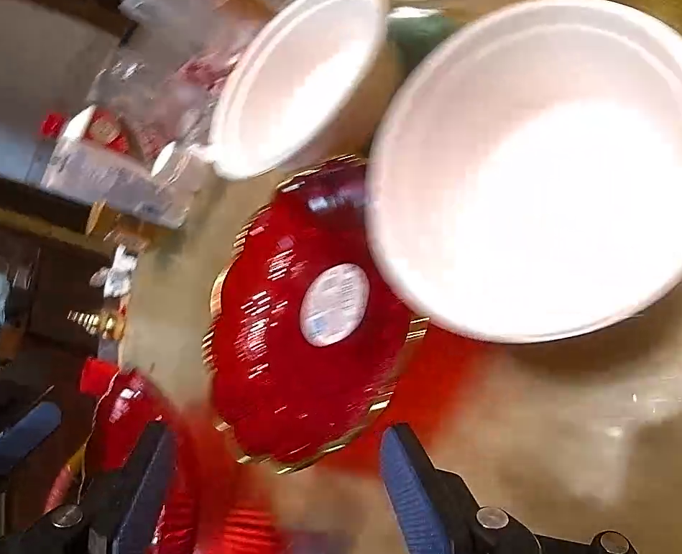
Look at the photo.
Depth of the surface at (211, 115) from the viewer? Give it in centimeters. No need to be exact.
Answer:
I'd estimate 45 cm.
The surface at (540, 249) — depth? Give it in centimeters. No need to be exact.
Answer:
Depth: 15 cm.
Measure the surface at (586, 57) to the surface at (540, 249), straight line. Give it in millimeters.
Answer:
Just about 77 mm.
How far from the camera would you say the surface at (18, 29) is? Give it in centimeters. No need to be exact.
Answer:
Approximately 110 cm.
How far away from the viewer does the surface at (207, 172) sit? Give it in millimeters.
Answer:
About 436 mm.
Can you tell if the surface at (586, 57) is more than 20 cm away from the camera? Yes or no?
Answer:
no
